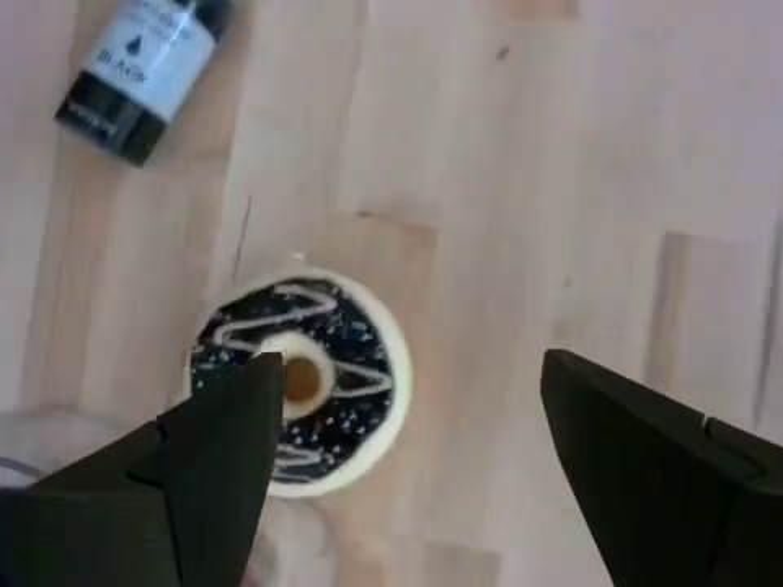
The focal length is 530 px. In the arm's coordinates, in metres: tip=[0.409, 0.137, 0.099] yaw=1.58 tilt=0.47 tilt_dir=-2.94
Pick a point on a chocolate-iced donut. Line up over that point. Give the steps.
Chocolate-iced donut: pixel (297, 387)
Going straight down, the gripper lands at: (429, 362)
Gap right in the image ~ -0.046 m
Gap up in the image ~ -0.008 m
Image right, in the arm's axes = (cos(yaw), sin(yaw)) = (cos(1.58), sin(1.58)) = (-0.009, 1.000)
Image up, in the arm's axes = (-sin(yaw), cos(yaw)) = (-1.000, -0.009)
Move = gap right * image right + gap up * image up = -0.046 * (-0.009, 1.000) + (-0.008) * (-1.000, -0.009) = (0.008, -0.046) m
Goal = tip + move = (0.409, 0.137) + (0.008, -0.046) = (0.417, 0.091) m
Distance to move = sqrt(0.008**2 + (-0.046)**2) = 0.047 m
Already lined up (within 0.02 m)? 0.047 >= 0.02, so no
